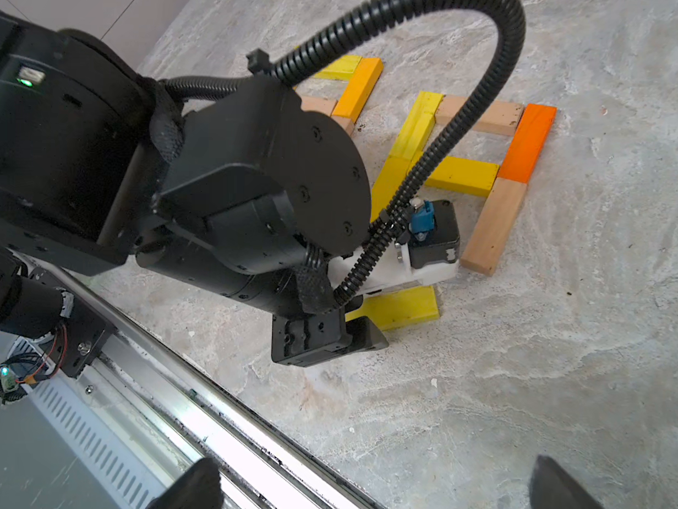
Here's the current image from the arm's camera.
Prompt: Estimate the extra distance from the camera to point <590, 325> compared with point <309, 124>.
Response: Depth difference is 121 millimetres.

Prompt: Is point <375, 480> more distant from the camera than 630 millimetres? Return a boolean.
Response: False

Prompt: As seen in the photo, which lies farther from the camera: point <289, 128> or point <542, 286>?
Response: Point <542, 286>.

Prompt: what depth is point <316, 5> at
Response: Roughly 600 millimetres.

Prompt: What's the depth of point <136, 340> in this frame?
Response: 453 millimetres.

